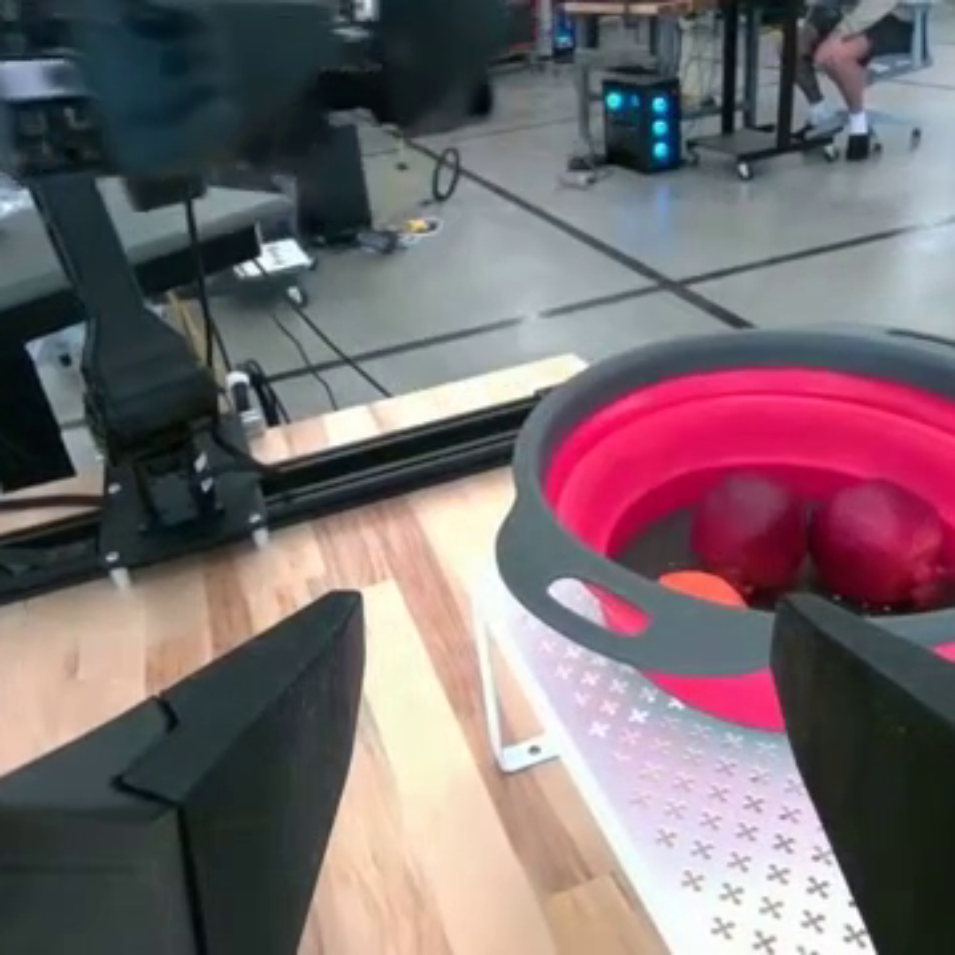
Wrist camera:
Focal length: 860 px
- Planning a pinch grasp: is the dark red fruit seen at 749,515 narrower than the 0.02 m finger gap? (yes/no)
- No
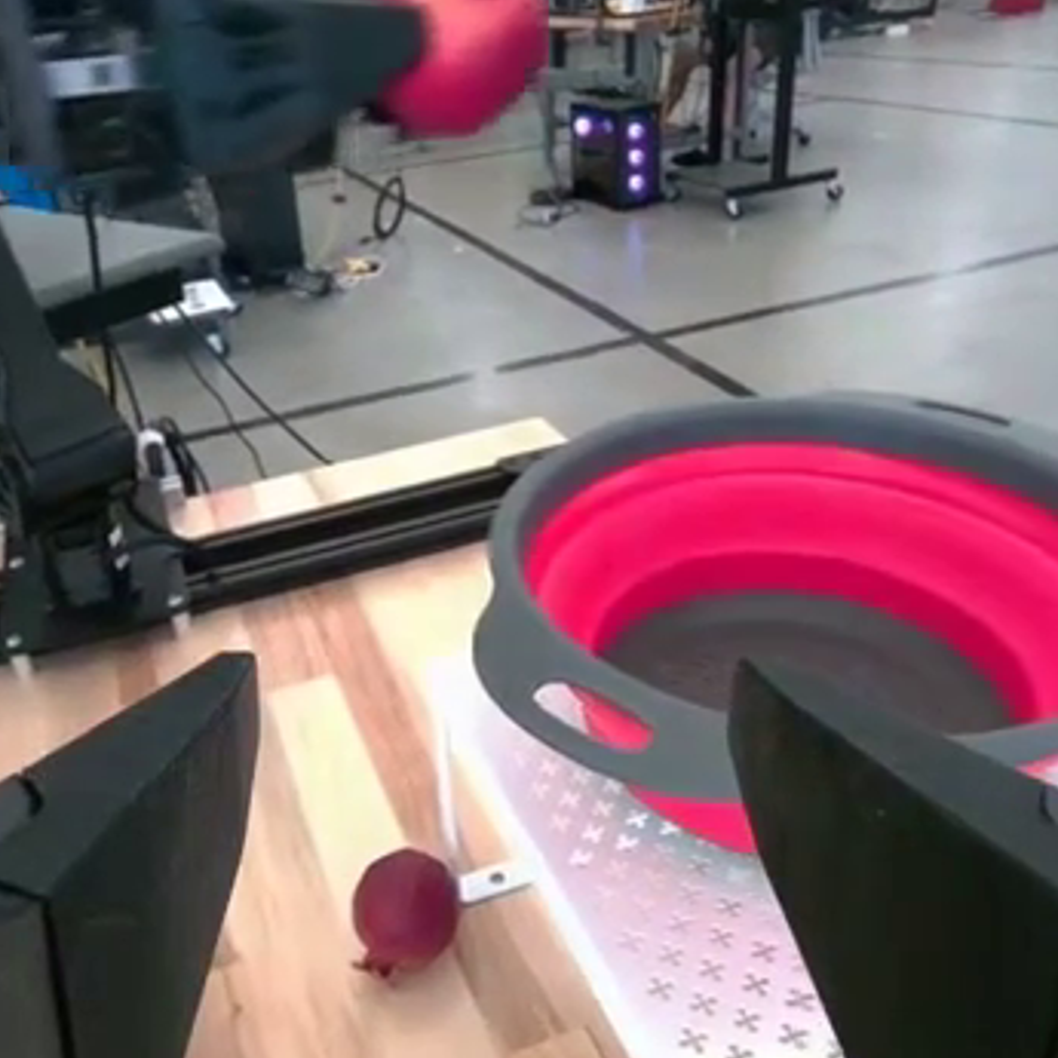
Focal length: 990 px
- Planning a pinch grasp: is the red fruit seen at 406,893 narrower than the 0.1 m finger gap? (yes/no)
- Yes
